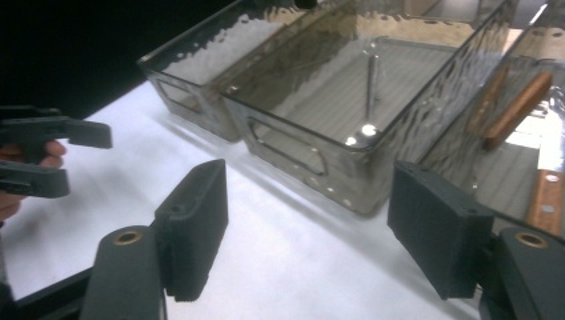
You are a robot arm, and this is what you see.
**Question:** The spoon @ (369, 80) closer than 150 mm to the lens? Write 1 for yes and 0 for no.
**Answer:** 0

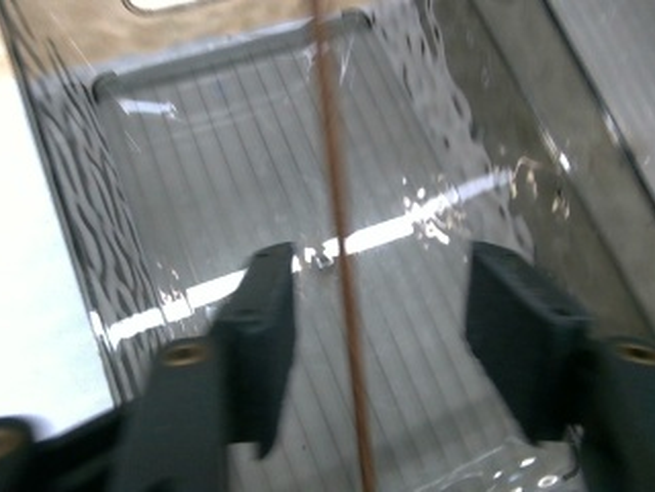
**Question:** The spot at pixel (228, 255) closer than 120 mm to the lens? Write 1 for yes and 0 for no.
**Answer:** 0

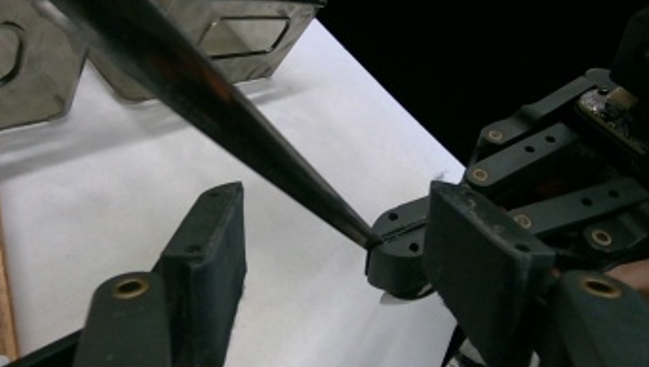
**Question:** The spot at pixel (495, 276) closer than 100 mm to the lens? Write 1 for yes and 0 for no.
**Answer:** 1

